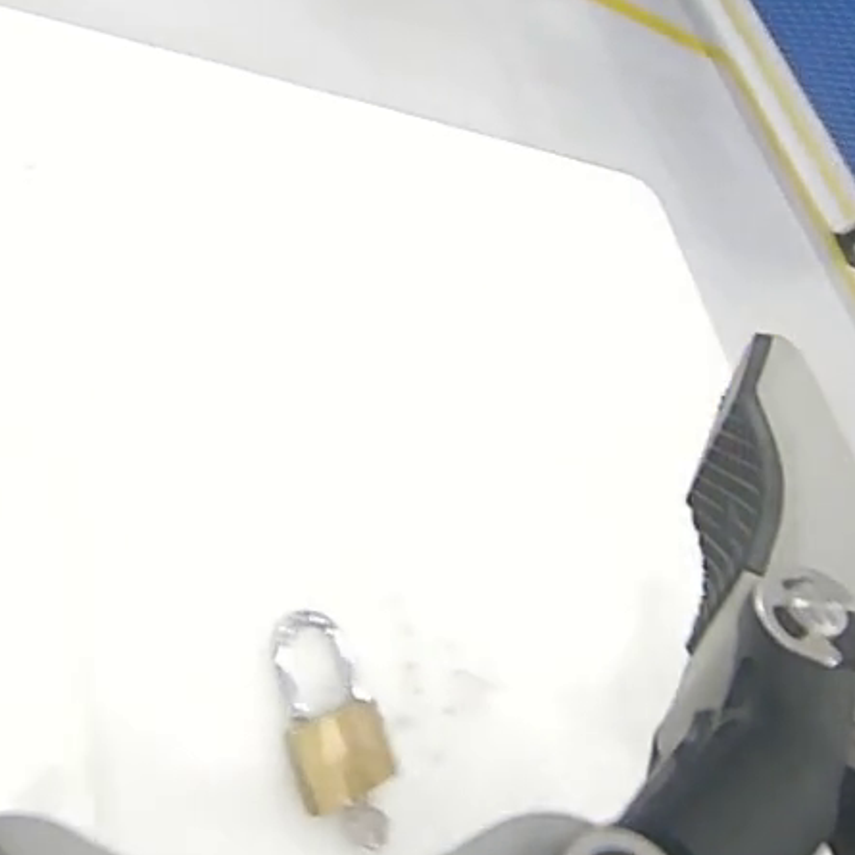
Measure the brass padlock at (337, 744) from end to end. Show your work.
Physical size ≈ 9.8 cm
Endpoints: (300, 611), (367, 846)
Size in pixels = √((367 - 300)² + (846 - 611)²) = 244 px
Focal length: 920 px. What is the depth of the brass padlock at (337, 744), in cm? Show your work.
Distance from the camera = focal length · physical size / size in pixels = 920 · 9.8 / 244 = 37.0 cm
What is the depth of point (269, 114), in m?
0.55
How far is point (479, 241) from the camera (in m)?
0.61
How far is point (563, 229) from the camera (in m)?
0.69
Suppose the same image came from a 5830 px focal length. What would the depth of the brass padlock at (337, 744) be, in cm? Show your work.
Distance from the camera = focal length · physical size / size in pixels = 5830 · 9.8 / 244 = 234.2 cm
